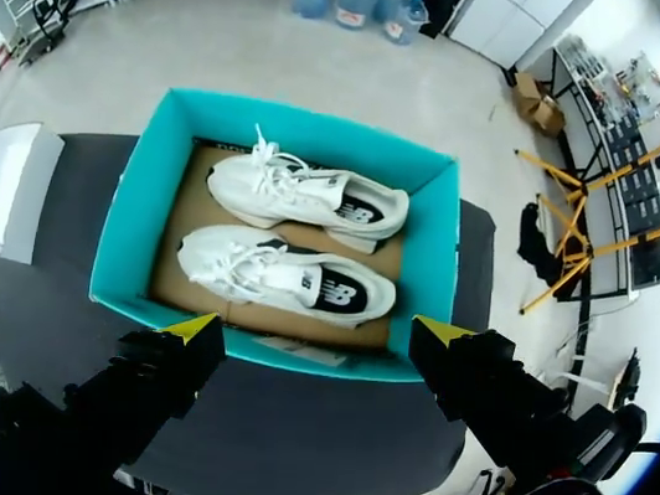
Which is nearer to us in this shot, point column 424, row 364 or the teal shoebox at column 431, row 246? Point column 424, row 364, by the look of it.
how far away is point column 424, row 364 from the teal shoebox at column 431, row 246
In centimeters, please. 27.6 centimeters
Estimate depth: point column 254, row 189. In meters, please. It's about 0.328 meters away.
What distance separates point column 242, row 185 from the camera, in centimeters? I'd say 33.1 centimeters.
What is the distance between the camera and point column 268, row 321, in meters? I'd estimate 0.375 meters.
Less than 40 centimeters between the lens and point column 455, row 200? Yes
